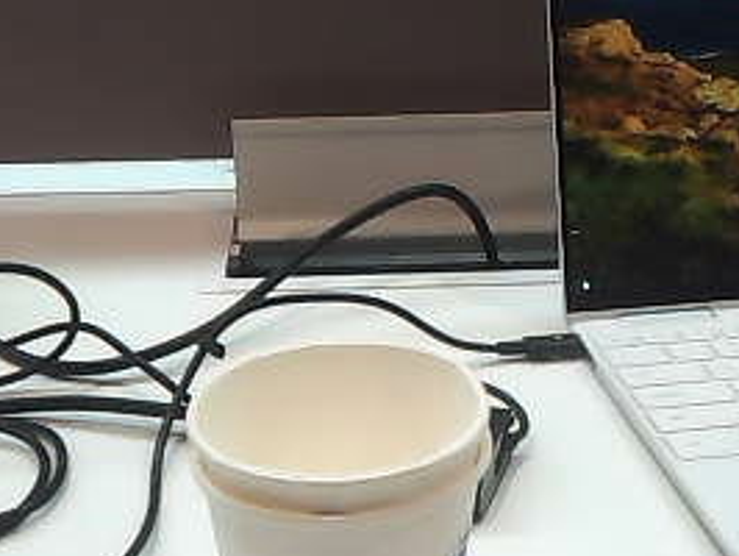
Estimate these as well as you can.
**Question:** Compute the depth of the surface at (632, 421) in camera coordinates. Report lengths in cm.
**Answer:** 47.8 cm

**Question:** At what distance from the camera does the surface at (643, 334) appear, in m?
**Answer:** 0.540 m

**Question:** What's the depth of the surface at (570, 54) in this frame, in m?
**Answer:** 0.560 m

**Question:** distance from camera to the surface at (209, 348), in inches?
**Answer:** 20.7 in

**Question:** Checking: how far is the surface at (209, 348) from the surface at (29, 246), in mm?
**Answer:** 190 mm

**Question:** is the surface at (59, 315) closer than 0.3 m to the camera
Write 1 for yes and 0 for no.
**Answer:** 0

